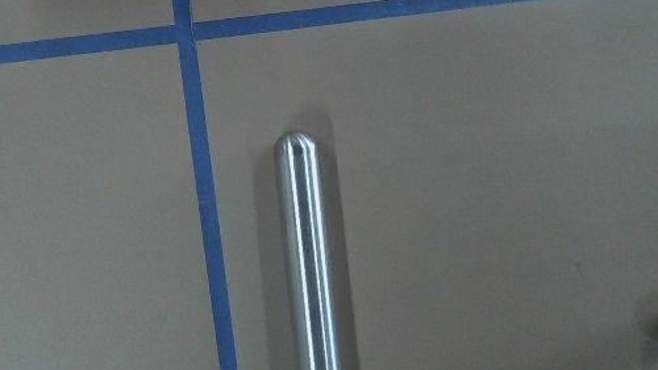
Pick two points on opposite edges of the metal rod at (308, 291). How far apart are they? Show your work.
Actual span ≈ 2.2 cm
Edge pixels: (291, 294), (330, 289)
Span in the image = √((330 - 291)² + (294 - 289)²) = 39 px
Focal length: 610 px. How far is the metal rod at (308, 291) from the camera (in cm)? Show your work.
Distance from the camera = focal length · actual span / span in the image = 610 · 2.2 / 39 = 34.4 cm
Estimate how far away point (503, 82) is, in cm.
34.2
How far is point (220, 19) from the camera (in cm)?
33.0
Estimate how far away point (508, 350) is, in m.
0.353
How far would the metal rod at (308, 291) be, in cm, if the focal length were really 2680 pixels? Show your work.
Distance from the camera = focal length · actual span / span in the image = 2680 · 2.2 / 39 = 151.2 cm
